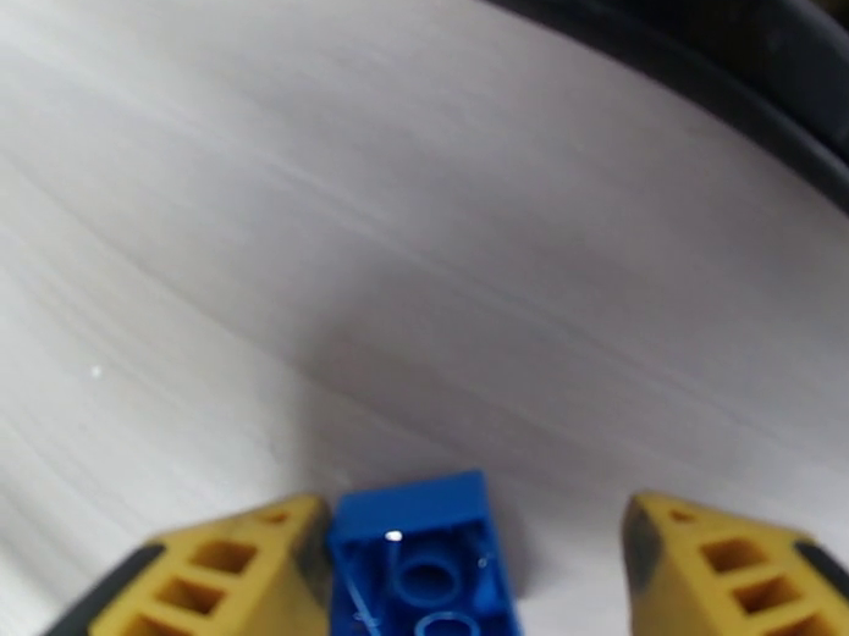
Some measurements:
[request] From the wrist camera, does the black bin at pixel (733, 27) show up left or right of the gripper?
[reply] right
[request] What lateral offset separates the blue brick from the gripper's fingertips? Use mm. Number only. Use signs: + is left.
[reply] +14
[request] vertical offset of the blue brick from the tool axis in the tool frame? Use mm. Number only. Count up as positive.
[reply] -5
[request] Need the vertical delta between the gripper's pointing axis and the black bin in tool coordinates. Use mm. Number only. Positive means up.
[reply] +88
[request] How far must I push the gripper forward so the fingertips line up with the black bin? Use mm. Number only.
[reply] 18
